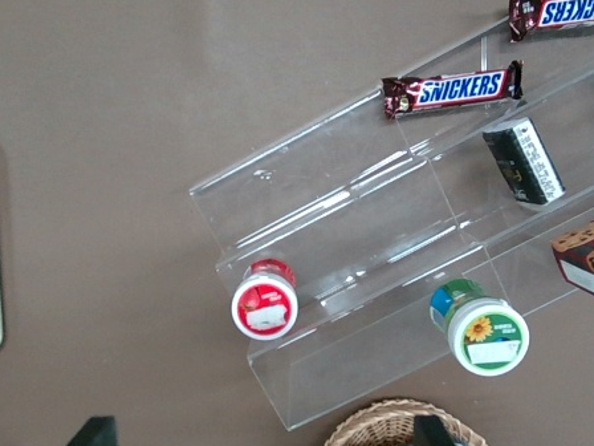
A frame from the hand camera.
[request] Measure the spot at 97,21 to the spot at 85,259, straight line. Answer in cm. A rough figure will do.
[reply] Just about 25 centimetres.
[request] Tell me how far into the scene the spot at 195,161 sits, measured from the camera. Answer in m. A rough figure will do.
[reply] Somewhere near 0.56 metres.
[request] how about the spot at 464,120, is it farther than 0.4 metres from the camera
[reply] Yes
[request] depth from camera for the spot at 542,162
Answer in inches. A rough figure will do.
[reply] 17 inches.
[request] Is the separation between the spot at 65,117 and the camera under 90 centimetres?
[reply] Yes
